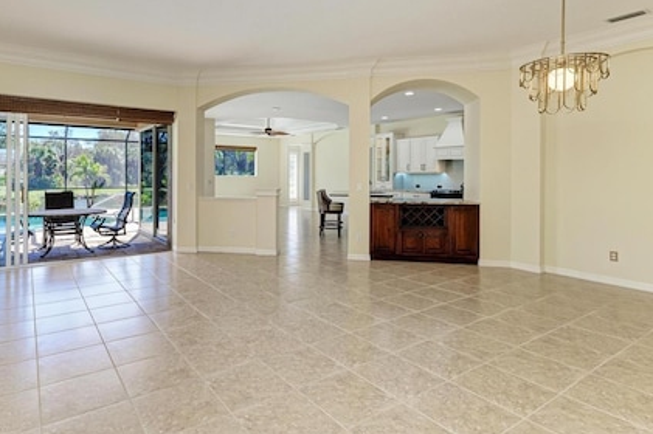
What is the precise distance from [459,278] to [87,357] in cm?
442

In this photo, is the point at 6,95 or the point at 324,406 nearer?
the point at 324,406

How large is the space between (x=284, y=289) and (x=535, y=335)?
95.1 inches

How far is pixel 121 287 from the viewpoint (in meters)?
4.53

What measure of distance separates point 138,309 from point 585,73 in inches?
185

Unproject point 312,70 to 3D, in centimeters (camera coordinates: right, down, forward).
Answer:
(-25, -230, 616)

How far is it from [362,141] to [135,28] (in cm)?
358

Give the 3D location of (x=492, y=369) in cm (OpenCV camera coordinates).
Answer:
(109, 102, 315)

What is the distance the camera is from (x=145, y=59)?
5.34 meters

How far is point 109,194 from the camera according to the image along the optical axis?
9.54 m

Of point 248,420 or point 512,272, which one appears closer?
point 248,420

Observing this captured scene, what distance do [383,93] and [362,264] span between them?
260 centimetres

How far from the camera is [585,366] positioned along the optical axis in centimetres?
329

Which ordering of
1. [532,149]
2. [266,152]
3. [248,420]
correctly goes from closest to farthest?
[248,420] < [532,149] < [266,152]

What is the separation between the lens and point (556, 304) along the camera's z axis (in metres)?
4.71

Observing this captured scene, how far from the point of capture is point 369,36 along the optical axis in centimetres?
487

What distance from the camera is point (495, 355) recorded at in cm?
337

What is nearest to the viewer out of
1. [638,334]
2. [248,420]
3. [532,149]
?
[248,420]

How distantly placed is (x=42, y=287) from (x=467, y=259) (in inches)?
225

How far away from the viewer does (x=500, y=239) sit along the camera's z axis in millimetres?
6364

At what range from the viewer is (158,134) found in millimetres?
7211

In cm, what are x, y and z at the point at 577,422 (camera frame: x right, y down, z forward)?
(131, 109, 260)

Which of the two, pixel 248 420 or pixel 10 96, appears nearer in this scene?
pixel 248 420
